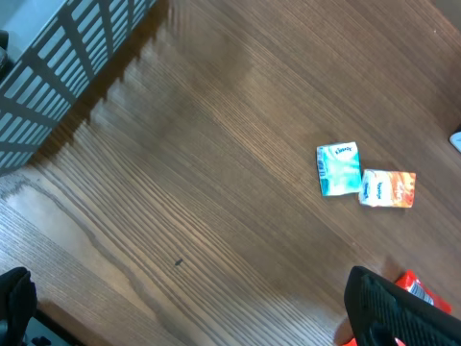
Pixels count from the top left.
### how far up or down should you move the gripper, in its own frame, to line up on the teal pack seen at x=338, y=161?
Shift 105 mm down.

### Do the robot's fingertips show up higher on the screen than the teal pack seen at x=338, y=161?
No.

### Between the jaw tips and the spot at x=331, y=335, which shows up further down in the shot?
In the shot, the spot at x=331, y=335 appears further down.

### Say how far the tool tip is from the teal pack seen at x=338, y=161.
Distance is 405 mm.

